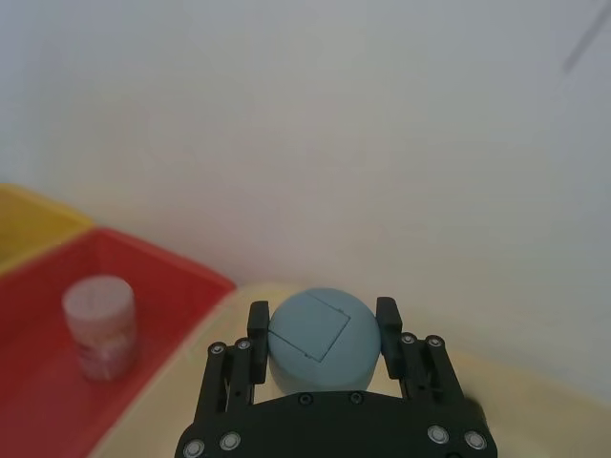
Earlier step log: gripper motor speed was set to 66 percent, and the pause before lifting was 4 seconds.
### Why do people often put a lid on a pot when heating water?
A lid traps heat and steam, so the water boils faster.

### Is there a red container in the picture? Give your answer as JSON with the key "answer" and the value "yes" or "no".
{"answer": "yes"}

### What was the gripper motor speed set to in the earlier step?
66 percent

### Report the depth value at the blue lid at [315, 336]. No need to be exact. Write numbers in words.
one hundred fifty-four millimetres

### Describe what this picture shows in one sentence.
A black gripper holds a rounded, blue-grey object above a pale surface, with a red bin and a yellow bin off to the left and a plain light wall behind.

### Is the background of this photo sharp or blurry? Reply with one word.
Blurry

